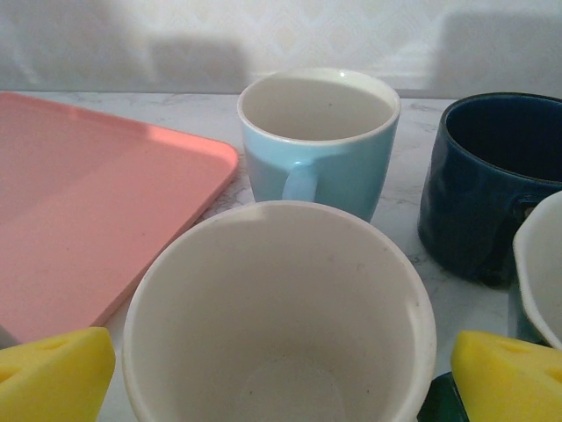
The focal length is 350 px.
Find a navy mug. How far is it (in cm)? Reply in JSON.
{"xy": [496, 156], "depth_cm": 22.7}
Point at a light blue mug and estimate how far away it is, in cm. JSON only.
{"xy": [319, 125], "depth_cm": 21.2}
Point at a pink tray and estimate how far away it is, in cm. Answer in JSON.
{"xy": [100, 189], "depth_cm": 29.5}
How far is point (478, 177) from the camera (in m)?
0.17
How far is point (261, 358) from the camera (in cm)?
15.7
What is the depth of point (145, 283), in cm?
9.6
